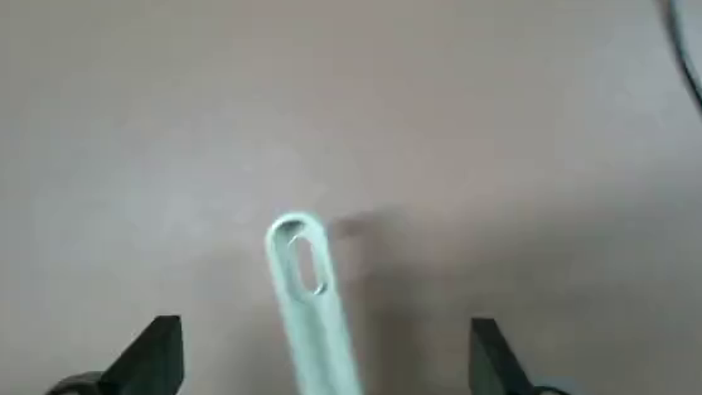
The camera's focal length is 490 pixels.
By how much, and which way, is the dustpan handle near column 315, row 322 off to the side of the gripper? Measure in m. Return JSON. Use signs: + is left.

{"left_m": 0.017}

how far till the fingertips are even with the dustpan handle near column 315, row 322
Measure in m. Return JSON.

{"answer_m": 0.127}

